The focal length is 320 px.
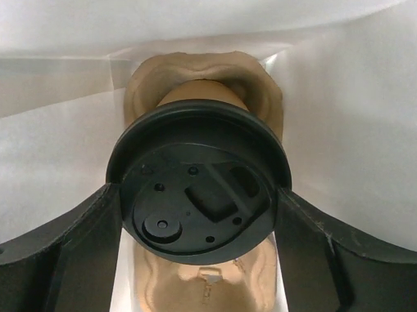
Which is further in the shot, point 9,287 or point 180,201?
point 180,201

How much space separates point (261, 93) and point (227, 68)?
1.19 inches

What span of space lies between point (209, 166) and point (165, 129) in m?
0.024

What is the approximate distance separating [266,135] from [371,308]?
0.085 m

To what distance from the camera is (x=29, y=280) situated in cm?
6.7

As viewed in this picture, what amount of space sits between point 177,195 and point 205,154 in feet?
0.087

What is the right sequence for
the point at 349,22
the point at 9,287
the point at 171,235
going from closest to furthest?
the point at 9,287 → the point at 171,235 → the point at 349,22

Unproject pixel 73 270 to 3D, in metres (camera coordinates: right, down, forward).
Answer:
(-0.038, 0.032, 0.089)

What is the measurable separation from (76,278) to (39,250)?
0.022 metres

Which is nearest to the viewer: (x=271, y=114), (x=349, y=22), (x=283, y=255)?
(x=283, y=255)

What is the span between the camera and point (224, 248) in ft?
0.504

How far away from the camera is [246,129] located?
0.139 m

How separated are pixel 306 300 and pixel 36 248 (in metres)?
0.082

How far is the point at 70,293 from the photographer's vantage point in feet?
0.286

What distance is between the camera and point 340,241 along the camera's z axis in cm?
8.3

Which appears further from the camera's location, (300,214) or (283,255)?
(283,255)

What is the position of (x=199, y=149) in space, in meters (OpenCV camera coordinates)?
(-0.004, -0.002, 0.129)

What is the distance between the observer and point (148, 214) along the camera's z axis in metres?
0.146

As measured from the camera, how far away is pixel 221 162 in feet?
0.430

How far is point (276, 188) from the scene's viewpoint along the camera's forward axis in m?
0.140

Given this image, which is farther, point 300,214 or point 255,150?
point 255,150

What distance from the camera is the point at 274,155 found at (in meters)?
0.142

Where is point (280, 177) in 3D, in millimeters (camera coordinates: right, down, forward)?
(32, 10, 144)
